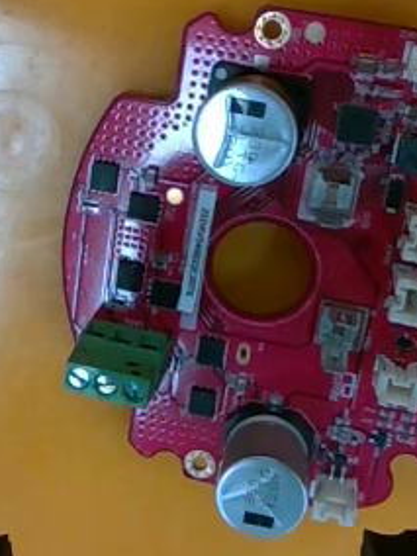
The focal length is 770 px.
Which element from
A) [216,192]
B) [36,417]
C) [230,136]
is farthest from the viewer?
[36,417]

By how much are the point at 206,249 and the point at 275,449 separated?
0.037m

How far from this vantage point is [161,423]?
153 mm

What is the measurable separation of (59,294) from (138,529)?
56 mm

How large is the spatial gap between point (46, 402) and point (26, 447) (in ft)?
0.038

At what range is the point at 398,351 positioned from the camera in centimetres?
14.0

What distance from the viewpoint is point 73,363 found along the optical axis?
0.135 m

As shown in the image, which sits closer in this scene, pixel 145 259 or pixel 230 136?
pixel 230 136

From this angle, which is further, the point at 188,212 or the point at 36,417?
the point at 36,417

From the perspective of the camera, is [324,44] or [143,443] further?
[143,443]

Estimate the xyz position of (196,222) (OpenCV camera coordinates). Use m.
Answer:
(-0.002, -0.010, 0.138)

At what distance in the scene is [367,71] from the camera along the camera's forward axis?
0.124 metres

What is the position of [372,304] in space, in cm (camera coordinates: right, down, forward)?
(2.9, 0.4, 13.8)

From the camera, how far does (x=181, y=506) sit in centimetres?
16.9

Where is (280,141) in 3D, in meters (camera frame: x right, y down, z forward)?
(0.011, -0.021, 0.114)

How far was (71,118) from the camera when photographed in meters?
0.137

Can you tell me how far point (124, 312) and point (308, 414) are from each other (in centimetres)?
3.9

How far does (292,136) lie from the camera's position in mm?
114

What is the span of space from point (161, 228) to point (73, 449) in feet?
0.176

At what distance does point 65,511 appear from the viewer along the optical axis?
169mm

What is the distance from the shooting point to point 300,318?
142 mm

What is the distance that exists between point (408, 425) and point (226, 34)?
0.078 m

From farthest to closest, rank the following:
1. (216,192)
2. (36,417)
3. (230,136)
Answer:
(36,417) > (216,192) > (230,136)
